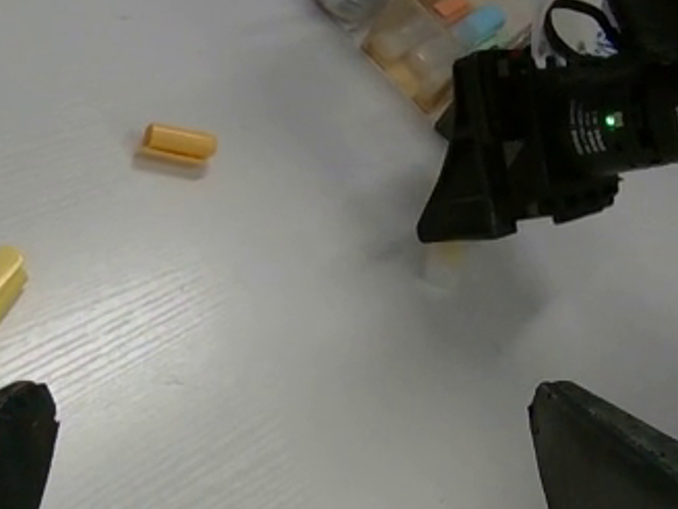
(1) Which one is more distant from the lens: the point at <470, 1> or the point at <313, 450>? Reply in plain English.
Solution: My answer is the point at <470, 1>.
(2) Tell me the distance between the point at <499, 303> and the point at <232, 3>. Report lengths in cm. Roughly is fine. Reply in plain English.
Solution: The distance is about 28 centimeters.
(3) Let me know the depth of the point at <211, 222>. Report lengths in cm. Roughly is fine. Reply in plain English.
Solution: It's 47 centimeters away.
(4) Note to self: check how much farther the point at <499, 303> is from the camera than the point at <176, 290>. Report lengths in cm. Roughly is fine. Reply in plain English.
Solution: That's about 11 centimeters.
(5) Can you tell if the point at <71, 495> is closer to the camera than the point at <232, 3>?
Solution: Yep.
